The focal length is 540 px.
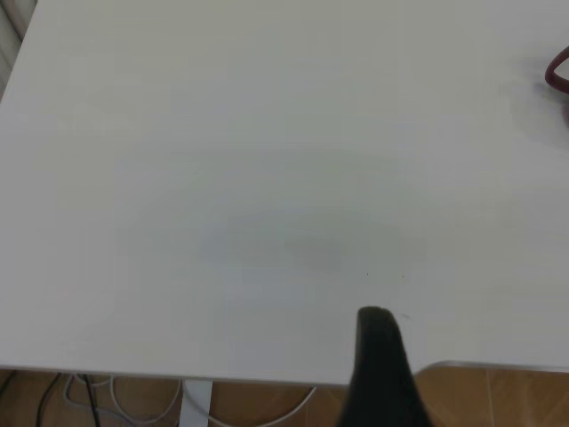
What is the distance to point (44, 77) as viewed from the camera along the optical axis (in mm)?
587

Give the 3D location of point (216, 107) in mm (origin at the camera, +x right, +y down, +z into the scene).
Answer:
(-78, -118, 571)

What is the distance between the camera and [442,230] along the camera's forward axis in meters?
0.510

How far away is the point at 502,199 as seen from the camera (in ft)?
1.718

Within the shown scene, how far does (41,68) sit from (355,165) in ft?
1.161

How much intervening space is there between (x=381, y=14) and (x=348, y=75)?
96mm

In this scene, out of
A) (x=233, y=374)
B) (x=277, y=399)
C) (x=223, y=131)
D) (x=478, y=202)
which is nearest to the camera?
(x=233, y=374)

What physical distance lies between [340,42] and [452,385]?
90.5 cm

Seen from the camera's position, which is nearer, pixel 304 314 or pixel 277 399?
pixel 304 314

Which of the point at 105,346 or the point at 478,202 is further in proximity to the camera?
the point at 478,202

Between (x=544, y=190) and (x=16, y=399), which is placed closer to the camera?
(x=544, y=190)

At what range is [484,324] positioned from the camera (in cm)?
47.2

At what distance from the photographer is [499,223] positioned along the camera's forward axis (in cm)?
51.3

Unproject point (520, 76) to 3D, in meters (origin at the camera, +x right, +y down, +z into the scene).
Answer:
(0.246, -0.154, 0.588)

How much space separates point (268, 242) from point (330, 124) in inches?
5.77

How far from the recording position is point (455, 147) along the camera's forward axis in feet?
1.802

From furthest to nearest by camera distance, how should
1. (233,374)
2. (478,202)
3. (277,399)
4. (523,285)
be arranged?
(277,399) > (478,202) > (523,285) > (233,374)

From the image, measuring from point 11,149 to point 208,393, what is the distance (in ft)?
2.898

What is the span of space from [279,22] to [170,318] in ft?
1.164

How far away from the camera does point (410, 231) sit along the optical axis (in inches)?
20.04

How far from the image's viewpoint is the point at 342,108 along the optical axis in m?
0.570

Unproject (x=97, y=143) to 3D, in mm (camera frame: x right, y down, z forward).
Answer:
(-194, -77, 551)

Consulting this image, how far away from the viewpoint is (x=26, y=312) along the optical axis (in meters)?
0.476
